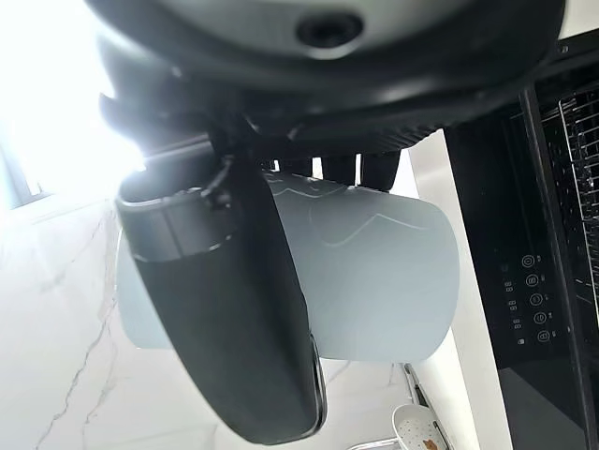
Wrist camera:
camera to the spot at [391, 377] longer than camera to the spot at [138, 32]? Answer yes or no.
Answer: yes
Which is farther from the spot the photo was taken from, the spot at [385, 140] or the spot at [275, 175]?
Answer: the spot at [275, 175]
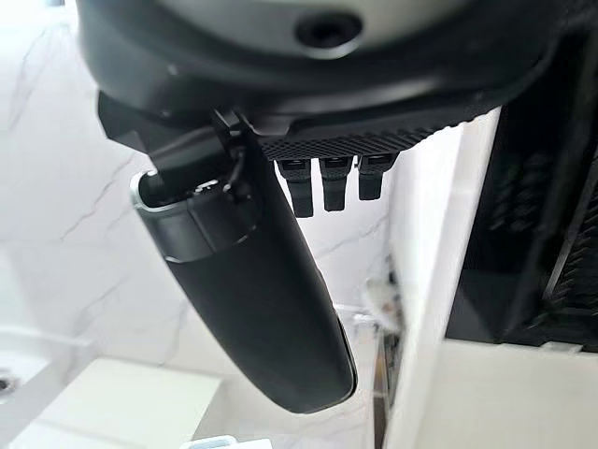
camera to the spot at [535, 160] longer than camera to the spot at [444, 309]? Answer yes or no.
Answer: no
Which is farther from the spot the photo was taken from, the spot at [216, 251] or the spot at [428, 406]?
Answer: the spot at [428, 406]
